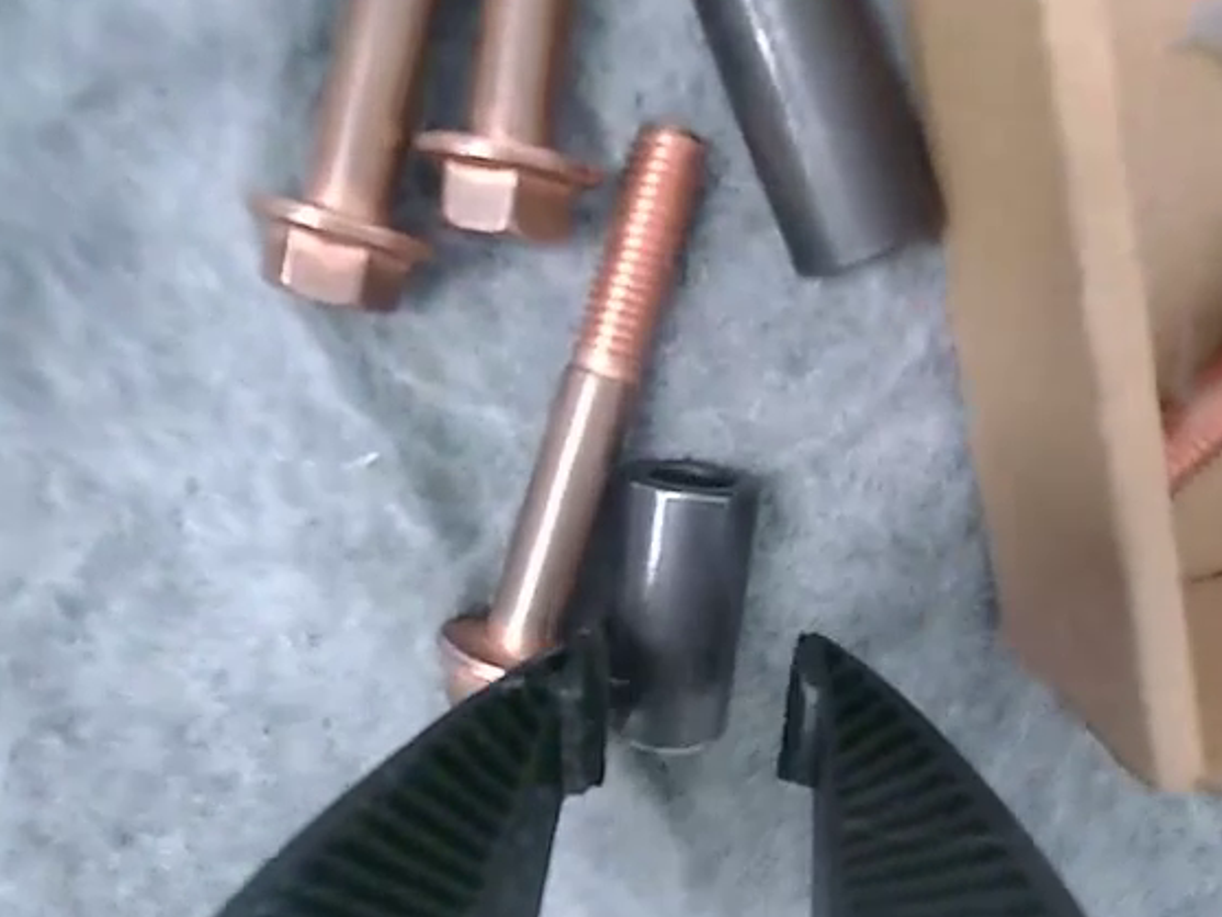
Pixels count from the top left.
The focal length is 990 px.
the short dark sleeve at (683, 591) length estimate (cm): 3.9
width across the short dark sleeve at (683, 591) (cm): 1.7
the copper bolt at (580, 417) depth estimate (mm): 124
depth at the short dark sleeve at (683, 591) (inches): 4.8
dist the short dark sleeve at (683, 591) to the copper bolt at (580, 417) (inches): 1.0
